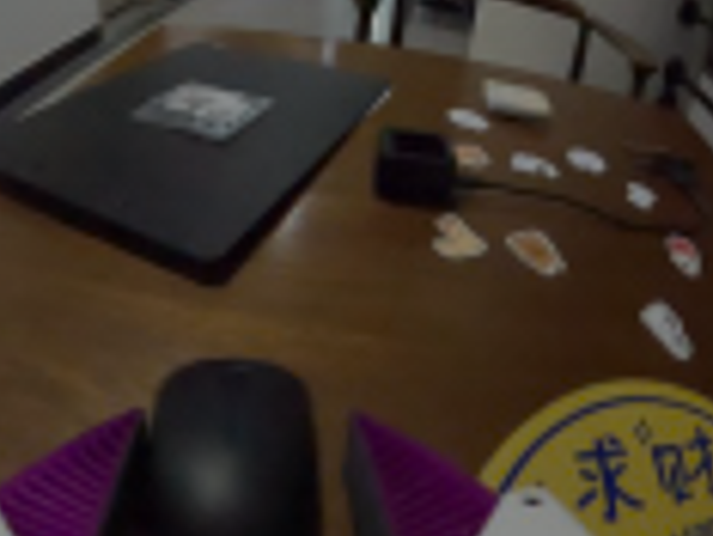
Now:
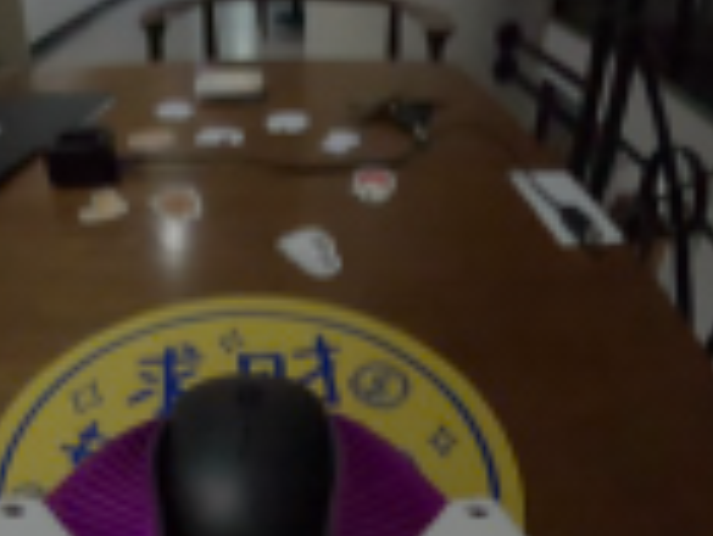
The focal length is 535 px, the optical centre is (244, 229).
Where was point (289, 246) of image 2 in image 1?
[650, 321]
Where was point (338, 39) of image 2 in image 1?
[507, 39]
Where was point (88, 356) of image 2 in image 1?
[525, 448]
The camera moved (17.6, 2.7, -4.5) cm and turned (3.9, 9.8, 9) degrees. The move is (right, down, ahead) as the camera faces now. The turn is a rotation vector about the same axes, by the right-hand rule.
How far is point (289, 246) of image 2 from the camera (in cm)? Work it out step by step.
In image 1: (650, 321)
Lens distortion: too large to triangulate
Depth by eye ≈ 32.1 cm
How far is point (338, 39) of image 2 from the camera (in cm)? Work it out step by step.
In image 1: (507, 39)
Lens distortion: too large to triangulate
Depth by eye ≈ 176.5 cm
